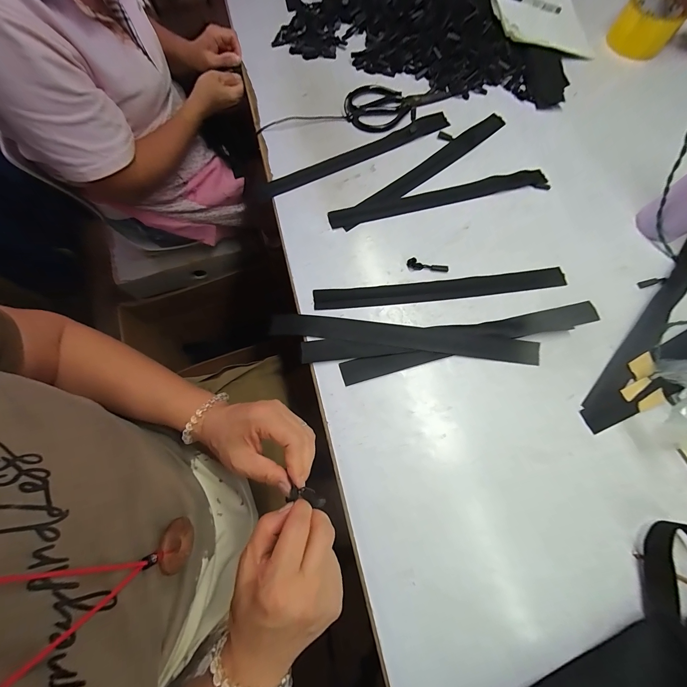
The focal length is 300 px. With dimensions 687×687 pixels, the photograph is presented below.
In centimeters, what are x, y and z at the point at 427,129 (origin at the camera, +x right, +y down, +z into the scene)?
(14.3, -36.4, 51.3)

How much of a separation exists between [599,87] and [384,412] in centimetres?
70.6

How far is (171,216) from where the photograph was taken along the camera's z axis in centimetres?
64.9

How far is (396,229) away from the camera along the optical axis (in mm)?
448

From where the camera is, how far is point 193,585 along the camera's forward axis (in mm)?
274

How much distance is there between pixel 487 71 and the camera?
0.545 meters

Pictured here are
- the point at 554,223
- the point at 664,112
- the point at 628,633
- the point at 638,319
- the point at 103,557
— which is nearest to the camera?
the point at 103,557

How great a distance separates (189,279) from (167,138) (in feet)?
1.119

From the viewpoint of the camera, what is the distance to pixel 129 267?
0.762 meters

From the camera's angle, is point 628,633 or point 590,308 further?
point 590,308

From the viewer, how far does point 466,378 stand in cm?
38.1

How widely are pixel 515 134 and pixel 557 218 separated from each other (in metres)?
0.173

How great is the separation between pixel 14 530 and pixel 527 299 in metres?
0.528

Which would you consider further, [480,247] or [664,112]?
[664,112]

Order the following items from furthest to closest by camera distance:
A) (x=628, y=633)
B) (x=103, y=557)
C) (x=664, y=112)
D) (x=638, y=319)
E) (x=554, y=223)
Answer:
(x=664, y=112), (x=554, y=223), (x=638, y=319), (x=628, y=633), (x=103, y=557)

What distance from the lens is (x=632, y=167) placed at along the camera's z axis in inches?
19.28

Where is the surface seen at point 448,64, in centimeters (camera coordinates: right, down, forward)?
(19.0, -50.6, 54.4)

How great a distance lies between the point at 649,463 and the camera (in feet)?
1.146

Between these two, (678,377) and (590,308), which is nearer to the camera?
(678,377)

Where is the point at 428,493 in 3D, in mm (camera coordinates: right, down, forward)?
(97, 171, 343)

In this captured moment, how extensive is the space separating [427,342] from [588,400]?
0.206m

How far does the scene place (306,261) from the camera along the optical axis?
0.438 metres

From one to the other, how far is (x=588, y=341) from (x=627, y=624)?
29.8 centimetres
